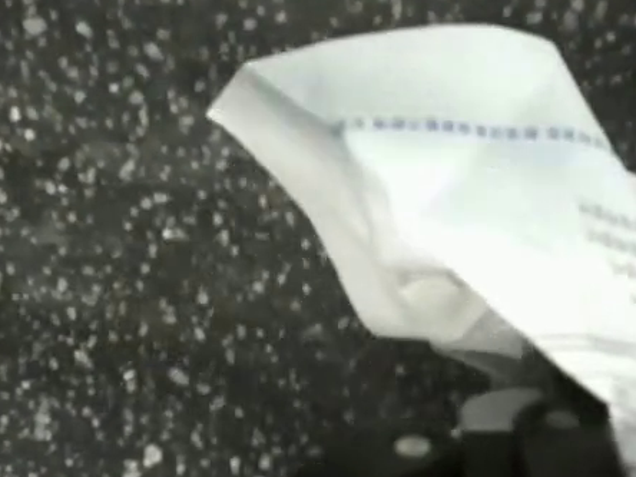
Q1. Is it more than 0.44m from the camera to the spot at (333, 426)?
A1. No

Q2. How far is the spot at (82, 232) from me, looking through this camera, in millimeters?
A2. About 191mm.

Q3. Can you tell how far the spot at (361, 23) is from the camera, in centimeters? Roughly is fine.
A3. Its depth is about 16cm.

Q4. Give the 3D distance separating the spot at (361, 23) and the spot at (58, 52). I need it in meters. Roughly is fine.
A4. The distance is about 0.05m.

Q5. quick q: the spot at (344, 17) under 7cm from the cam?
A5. No

